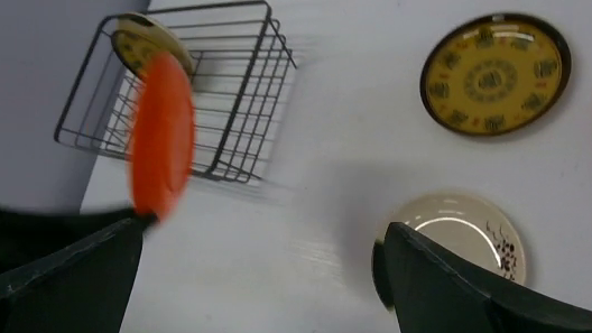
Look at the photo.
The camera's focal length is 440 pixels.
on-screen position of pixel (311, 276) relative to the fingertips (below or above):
Below
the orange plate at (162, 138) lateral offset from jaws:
Left 9 centimeters
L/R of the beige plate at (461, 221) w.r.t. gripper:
Right
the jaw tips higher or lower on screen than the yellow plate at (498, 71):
Lower
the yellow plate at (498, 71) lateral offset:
Right 25 centimeters
